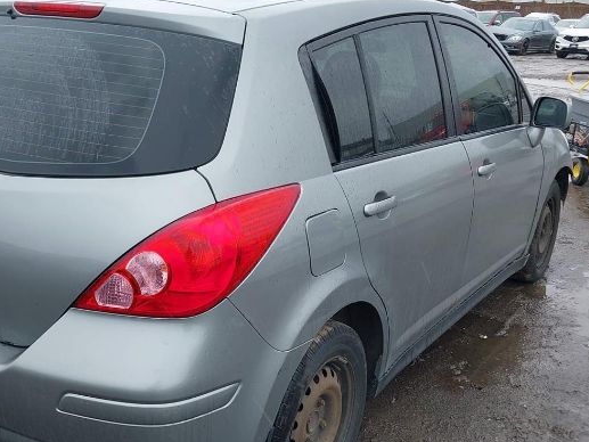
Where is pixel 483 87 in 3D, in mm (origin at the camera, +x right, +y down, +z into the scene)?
(953, -677, 3918)

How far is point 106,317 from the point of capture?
198cm

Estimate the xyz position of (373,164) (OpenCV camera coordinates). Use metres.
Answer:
(0.28, -0.20, 2.76)

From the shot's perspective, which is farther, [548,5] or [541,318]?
[548,5]

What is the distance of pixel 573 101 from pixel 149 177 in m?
7.91

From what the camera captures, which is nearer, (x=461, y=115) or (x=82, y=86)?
(x=82, y=86)

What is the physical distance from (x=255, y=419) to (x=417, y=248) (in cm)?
116

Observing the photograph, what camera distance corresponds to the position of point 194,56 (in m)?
2.26

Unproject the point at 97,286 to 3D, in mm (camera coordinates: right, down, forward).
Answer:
(-535, 178, 1975)

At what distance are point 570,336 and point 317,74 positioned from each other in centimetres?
279

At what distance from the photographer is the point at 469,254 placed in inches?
146

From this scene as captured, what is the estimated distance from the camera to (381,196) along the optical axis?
108 inches

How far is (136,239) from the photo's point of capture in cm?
197

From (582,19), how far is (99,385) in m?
33.3

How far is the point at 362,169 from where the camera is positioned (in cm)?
268

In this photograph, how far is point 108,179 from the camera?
2045mm

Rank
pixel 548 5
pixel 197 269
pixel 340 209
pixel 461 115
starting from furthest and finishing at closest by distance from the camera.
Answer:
pixel 548 5 > pixel 461 115 > pixel 340 209 > pixel 197 269

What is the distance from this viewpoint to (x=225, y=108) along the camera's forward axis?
2204 millimetres

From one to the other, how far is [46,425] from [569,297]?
4099 mm

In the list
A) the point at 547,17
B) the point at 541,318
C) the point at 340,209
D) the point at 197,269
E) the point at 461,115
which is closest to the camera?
the point at 197,269

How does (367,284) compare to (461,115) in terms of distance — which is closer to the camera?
(367,284)

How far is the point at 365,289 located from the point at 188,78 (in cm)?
98

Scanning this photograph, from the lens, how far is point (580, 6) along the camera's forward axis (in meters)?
66.3
